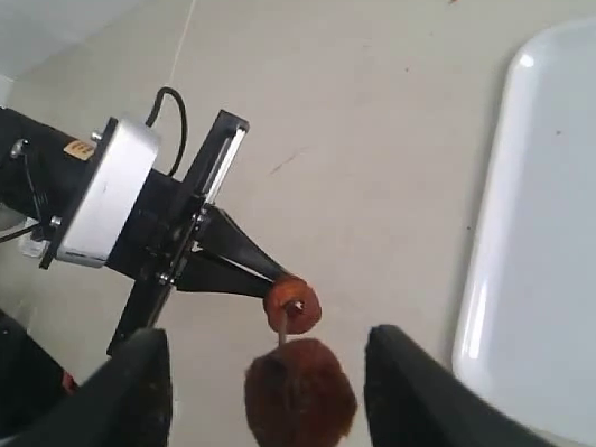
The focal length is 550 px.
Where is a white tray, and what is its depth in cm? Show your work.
Pixel: (539, 336)
Edges: (537, 36), (537, 428)
Size in pixels = 428 - 36 = 392 px
Actual size ≈ 26.6 cm
Distance from the camera = focal length * actual size / size in pixels = 550 * 26.6 / 392 = 37.3 cm
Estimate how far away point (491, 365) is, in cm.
36.0
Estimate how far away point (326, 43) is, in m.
0.609
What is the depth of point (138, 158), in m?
0.263
